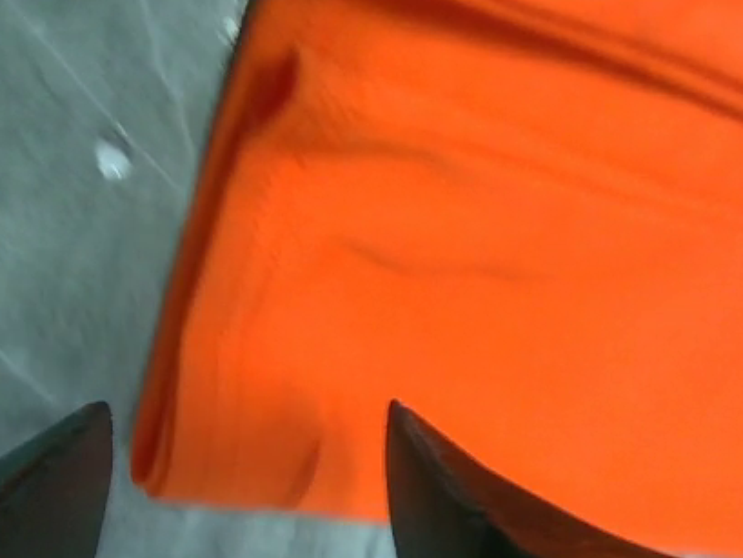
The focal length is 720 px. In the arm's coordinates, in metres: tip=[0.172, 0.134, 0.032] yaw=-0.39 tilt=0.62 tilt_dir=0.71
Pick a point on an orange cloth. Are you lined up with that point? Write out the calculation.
Orange cloth: at (516, 195)
Where the gripper would land if it went straight down: (221, 384)
Gap right in the picture ≈ 0.074 m
Gap up in the picture ≈ 0.041 m
Picture right, in the arm's axes = (cos(yaw), sin(yaw)) = (cos(-0.39), sin(-0.39)) = (0.925, -0.380)
Picture up, in the arm's axes = (-sin(yaw), cos(yaw)) = (0.380, 0.925)
Move = gap right × picture right + gap up × picture up = 0.074 × (0.925, -0.380) + 0.041 × (0.380, 0.925) = (0.084, 0.010) m
Goal = tip + move = (0.172, 0.134) + (0.084, 0.010) = (0.256, 0.144) m
Distance to move = √(0.084² + 0.010²) = 0.085 m
Lined up (within 0.02 m)? 0.085 ≥ 0.02, so no
